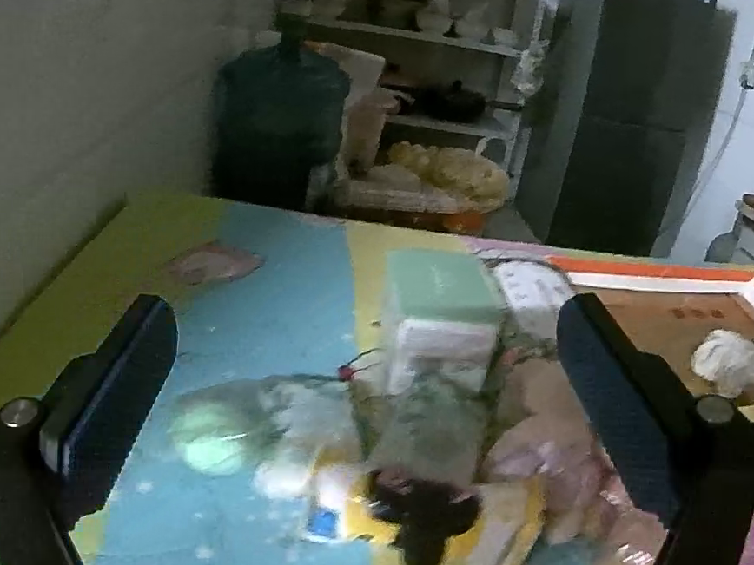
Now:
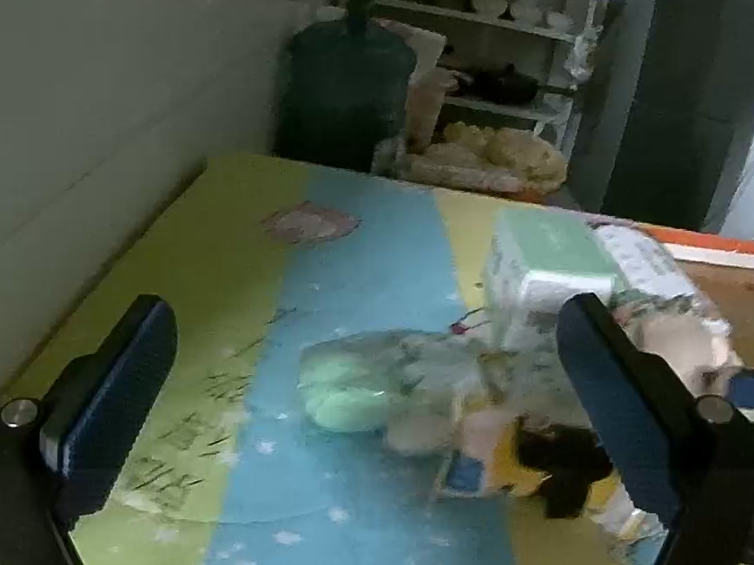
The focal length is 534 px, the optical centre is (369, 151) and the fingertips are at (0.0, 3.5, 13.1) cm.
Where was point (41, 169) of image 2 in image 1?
out of view
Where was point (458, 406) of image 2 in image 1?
[314, 458]
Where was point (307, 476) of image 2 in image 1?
[178, 515]
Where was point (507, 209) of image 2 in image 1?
[400, 250]
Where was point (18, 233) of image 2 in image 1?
out of view
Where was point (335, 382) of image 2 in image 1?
[201, 429]
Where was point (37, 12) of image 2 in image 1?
out of view
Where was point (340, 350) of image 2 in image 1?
[210, 397]
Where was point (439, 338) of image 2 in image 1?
[318, 384]
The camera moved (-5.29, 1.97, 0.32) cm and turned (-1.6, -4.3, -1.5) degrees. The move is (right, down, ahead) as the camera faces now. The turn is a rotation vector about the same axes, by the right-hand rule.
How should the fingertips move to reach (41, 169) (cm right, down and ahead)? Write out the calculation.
Match in image 1: out of view, so can't triangulate
Depth by eye ≈ 24.6 cm
Right of the camera ≈ -17.5 cm
Down from the camera ≈ 0.9 cm
Offset = (right, down, depth) - fingertips = (-17.5, 0.9, 24.6) - (0.0, 3.5, 13.1) = (-17.5, -2.6, 11.5) cm
Is that point where the fingertips would close? no
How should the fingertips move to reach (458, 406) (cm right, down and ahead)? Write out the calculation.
Match in image 1: (314, 458)
Lens distortion: too large to triangulate
Depth by eye ≈ 23.7 cm
Right of the camera ≈ 4.3 cm
Down from the camera ≈ 12.4 cm
Offset = (right, down, depth) - fingertips = (4.3, 12.4, 23.7) - (0.0, 3.5, 13.1) = (4.3, 8.9, 10.6) cm
Is that point where the fingertips would close? no
